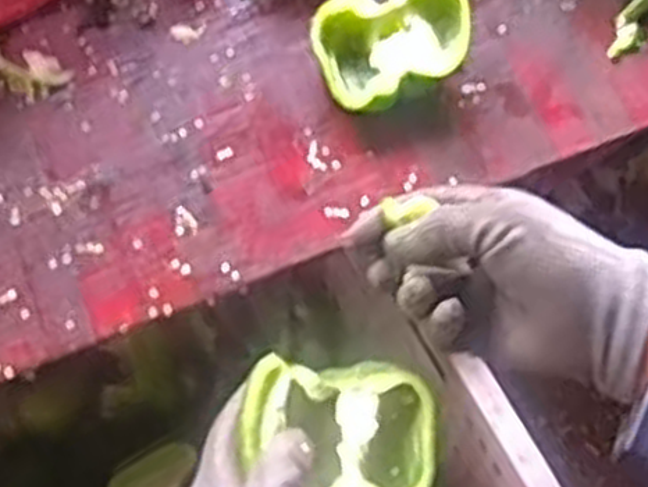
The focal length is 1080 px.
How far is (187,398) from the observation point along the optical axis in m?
0.819

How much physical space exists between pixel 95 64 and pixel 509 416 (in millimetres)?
306

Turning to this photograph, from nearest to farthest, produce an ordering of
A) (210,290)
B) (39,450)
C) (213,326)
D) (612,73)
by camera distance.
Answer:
(210,290)
(612,73)
(39,450)
(213,326)

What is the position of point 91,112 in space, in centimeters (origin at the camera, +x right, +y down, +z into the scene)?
(-12.8, -7.3, 60.8)

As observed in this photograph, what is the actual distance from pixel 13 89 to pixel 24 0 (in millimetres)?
58

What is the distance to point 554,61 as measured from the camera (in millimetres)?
622

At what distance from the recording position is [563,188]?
0.938m

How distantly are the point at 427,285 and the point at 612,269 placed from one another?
82 millimetres

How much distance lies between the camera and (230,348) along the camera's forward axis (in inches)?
33.27

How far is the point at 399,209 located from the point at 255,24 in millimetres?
192

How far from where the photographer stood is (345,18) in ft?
1.987

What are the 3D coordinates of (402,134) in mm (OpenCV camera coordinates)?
(43, -60, 594)

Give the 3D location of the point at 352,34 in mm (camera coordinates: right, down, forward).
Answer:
(16, -118, 609)

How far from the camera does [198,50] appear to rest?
0.627m

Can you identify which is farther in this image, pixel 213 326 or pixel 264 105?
pixel 213 326

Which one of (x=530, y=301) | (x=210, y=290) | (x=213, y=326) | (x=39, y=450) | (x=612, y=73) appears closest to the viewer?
(x=530, y=301)

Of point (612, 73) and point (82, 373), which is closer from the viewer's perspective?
point (612, 73)

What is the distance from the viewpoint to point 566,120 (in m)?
0.606

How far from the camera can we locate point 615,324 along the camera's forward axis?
1.457 ft

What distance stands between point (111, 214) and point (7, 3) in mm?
152

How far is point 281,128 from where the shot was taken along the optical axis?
23.64 inches

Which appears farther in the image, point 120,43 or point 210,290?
point 120,43

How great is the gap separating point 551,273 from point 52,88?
315 millimetres
